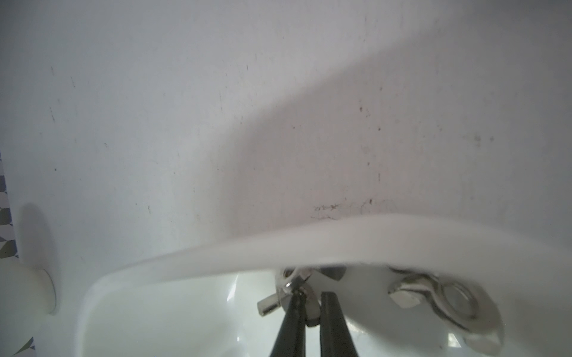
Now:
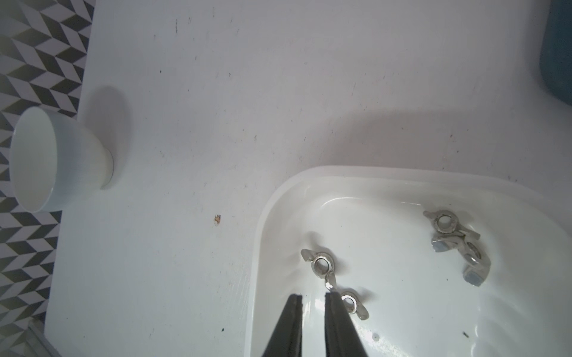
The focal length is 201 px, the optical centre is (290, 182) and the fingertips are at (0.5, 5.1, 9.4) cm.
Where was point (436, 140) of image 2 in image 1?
[347, 122]
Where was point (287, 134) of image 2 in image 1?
[175, 190]
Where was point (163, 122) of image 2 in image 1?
[74, 223]
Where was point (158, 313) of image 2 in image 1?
out of view
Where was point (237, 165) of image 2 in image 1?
[144, 249]
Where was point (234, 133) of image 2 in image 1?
[129, 211]
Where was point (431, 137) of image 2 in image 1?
[338, 121]
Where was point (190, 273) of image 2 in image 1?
out of view
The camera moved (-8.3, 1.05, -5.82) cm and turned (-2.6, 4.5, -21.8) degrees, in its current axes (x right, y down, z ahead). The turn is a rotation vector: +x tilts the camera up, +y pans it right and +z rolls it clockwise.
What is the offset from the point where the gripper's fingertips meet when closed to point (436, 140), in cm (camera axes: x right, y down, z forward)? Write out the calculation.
Match in image 1: (347, 122)
Lens distortion: small
Corrected for the turn = (347, 122) rotated by (2.6, -4.5, 21.8) degrees = (351, 136)
Disparity in x = 351 - 436 = -85 px
Pixels from centre = 351 - 290 = 61 px
Depth = (focal length × move right - pixels from centre × move ahead) / disparity = (201 × (-8.3) - 61 × (-5.82)) / (-85) = (-1668.3 - (-355.02)) / (-85) = -1313.28 / (-85) = 15.5 cm
Right of the camera = (x - centre x) × depth / focal length = (436 - 290) × 15.5 / 201 = 11.3 cm
Down from the camera = (y - centre y) × depth / focal length = (140 - 182) × 15.5 / 201 = -3.2 cm
Offset = (right, down, depth) - fingertips = (11.3, -3.2, 15.5) - (0.5, 5.1, 9.4) = (10.8, -8.3, 6.1) cm
Between the fingers? no
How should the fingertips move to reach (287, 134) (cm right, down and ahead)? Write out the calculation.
Match in image 1: (175, 190)
Lens distortion: small
Corrected for the turn = (175, 190) rotated by (2.6, -4.5, 21.8) degrees = (160, 133)
Disparity in x = 160 - 287 = -127 px
Pixels from centre = 160 - 290 = -130 px
Depth = (focal length × move right - pixels from centre × move ahead) / disparity = (201 × (-8.3) - (-130) × (-5.82)) / (-127) = (-1668.3 - 756.6) / (-127) = -2424.9 / (-127) = 19.1 cm
Right of the camera ≈ -0.2 cm
Down from the camera ≈ -4.3 cm
Offset = (right, down, depth) - fingertips = (-0.2, -4.3, 19.1) - (0.5, 5.1, 9.4) = (-0.7, -9.4, 9.7) cm
Between the fingers? no
